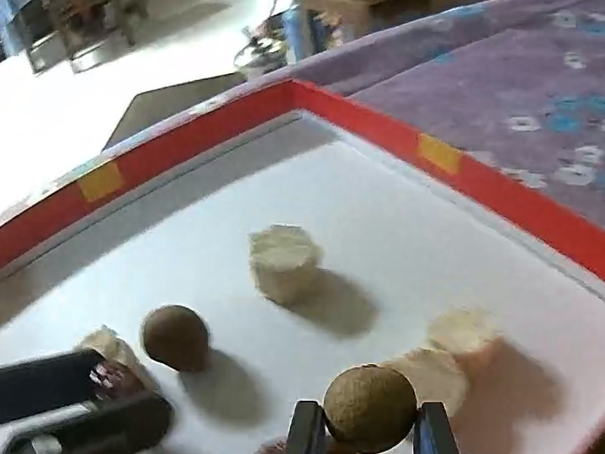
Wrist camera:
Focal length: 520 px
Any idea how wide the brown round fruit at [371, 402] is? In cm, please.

2.1 cm.

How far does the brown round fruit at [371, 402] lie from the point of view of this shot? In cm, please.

11.5 cm.

